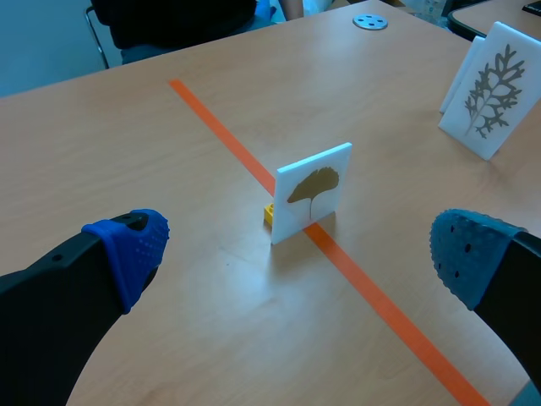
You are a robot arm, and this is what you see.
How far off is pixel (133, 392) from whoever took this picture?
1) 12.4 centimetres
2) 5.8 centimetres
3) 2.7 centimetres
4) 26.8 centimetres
4
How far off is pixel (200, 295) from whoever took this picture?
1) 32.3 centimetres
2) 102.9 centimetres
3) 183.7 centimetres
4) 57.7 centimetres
1
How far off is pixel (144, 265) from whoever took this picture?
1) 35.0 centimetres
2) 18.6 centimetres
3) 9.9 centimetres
3
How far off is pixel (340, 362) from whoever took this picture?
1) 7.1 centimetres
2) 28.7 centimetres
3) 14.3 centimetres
2
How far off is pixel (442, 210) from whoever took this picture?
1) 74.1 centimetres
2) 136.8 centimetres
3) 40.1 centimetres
3
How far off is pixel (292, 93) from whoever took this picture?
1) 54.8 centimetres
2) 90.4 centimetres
1
